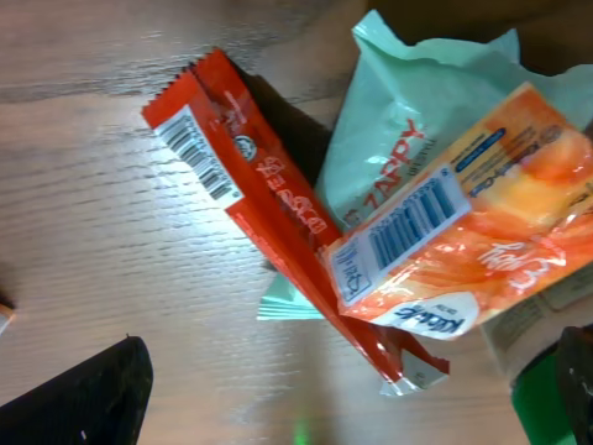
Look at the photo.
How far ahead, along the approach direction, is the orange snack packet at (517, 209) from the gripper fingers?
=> The orange snack packet at (517, 209): 0.012m.
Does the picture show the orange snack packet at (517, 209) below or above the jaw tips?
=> The orange snack packet at (517, 209) appears above the jaw tips in the picture.
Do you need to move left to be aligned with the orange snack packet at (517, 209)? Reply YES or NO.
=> NO
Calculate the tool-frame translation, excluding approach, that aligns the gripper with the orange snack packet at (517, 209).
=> You'd move 0.039m right and 0.036m up.
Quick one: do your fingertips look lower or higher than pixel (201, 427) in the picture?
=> The fingertips are higher in the picture.
